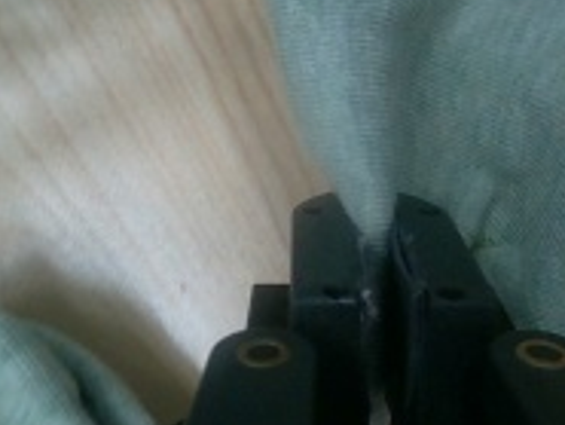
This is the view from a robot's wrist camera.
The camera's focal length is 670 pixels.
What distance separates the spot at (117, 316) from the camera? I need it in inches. Close to 4.8 inches.
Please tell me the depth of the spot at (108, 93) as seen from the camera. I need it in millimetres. The spot at (108, 93) sits about 123 millimetres away.
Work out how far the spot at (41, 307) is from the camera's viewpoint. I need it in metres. 0.123 metres, roughly.
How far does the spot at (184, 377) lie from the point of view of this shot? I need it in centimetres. 12.0 centimetres from the camera.
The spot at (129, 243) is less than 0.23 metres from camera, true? yep
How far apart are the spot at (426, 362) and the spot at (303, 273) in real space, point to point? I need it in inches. ~0.7 inches
